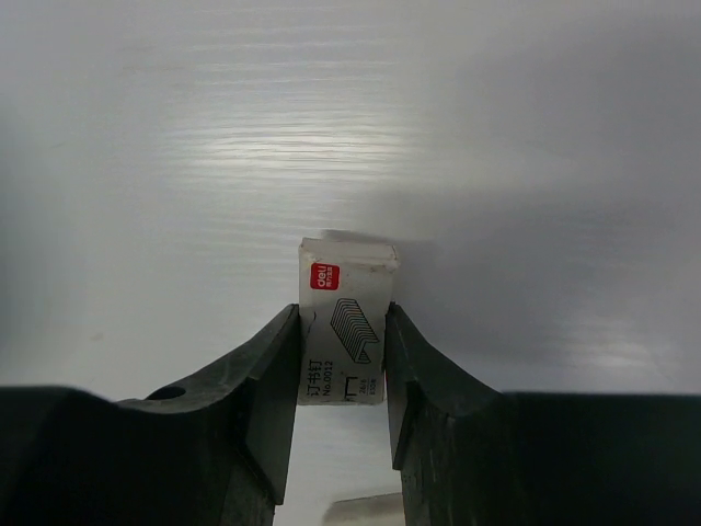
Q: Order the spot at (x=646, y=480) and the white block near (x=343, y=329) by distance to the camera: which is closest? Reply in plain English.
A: Of the white block near (x=343, y=329) and the spot at (x=646, y=480), the one nearer the lens is the spot at (x=646, y=480).
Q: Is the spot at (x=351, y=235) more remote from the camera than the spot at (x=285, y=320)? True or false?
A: true
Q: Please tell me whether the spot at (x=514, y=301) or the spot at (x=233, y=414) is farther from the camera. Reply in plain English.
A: Depth comparison of the spot at (x=514, y=301) and the spot at (x=233, y=414): the farther is the spot at (x=514, y=301).
